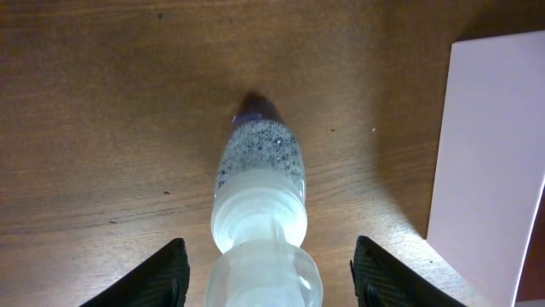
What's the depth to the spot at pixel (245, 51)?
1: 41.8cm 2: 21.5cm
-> 2
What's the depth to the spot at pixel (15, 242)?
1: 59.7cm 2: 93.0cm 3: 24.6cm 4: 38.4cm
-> 3
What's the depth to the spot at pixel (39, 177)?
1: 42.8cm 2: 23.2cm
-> 2
